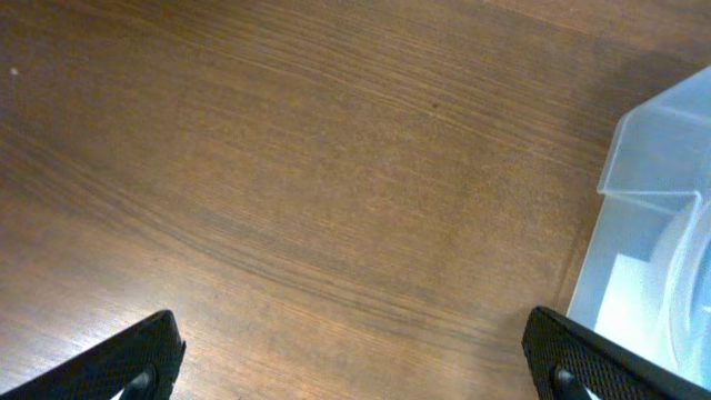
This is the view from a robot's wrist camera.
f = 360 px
- Would moving the gripper 0.094 meters in its pointing direction leave it still before the container at (640,303)?
[A] Yes
[B] No
- [A] Yes
- I'm aiming for the container at (640,303): left or right from here?
[A] left
[B] right
- [B] right
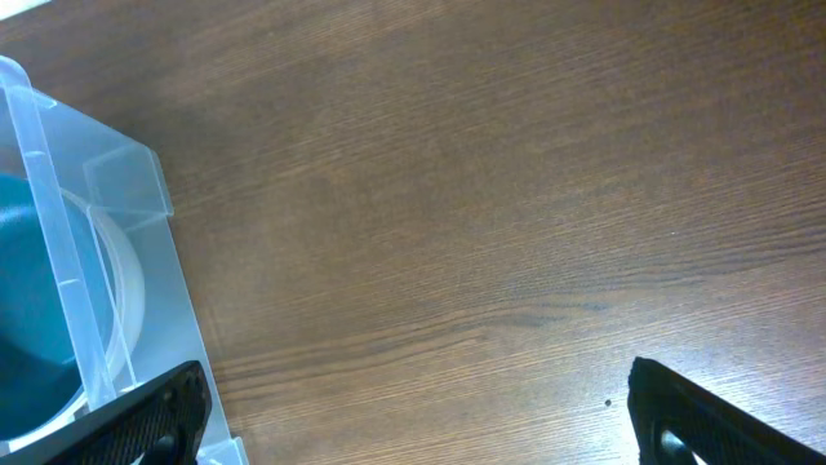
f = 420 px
- Would moving the gripper 0.1 meters in its pointing direction leave it still before the blue bowl at (39,367)?
[A] Yes
[B] No
- [A] Yes
- I'm aiming for the container at (90,172): left or right from here?
[A] right
[B] left
- [B] left
